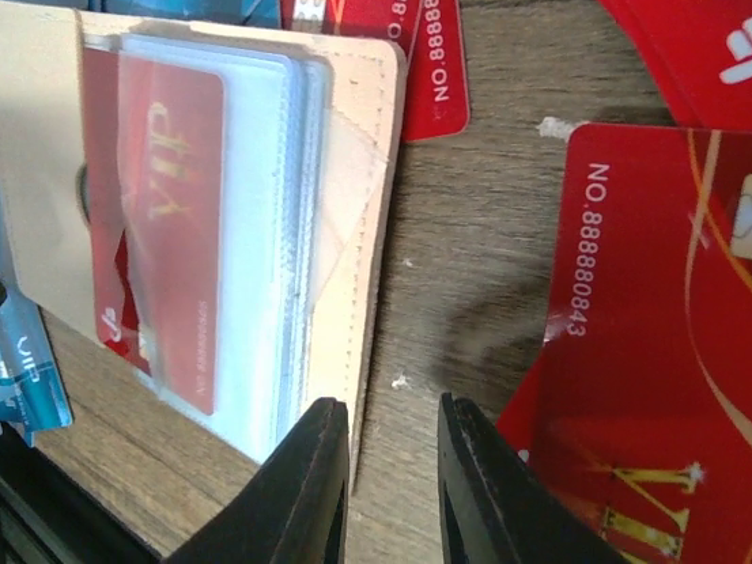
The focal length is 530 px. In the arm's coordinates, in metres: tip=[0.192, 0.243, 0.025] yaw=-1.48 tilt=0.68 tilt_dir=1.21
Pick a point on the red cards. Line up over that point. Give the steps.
Red cards: at (686, 362)
Where the gripper would land: (434, 400)
Error right in the image ≈ 0.044 m
Error up in the image ≈ 0.020 m
Image right, in the arm's axes = (cos(yaw), sin(yaw)) = (cos(-1.48), sin(-1.48)) = (0.091, -0.996)
Image up, in the arm's axes = (-sin(yaw), cos(yaw)) = (0.996, 0.091)
Move = error right × image right + error up × image up = 0.044 × (0.091, -0.996) + 0.020 × (0.996, 0.091) = (0.024, -0.042) m
Goal = tip + move = (0.192, 0.243) + (0.024, -0.042) = (0.216, 0.201) m
Distance to move = √(0.024² + (-0.042)²) = 0.048 m
Lined up before moving (within 0.02 m)? 0.048 ≥ 0.02, so no
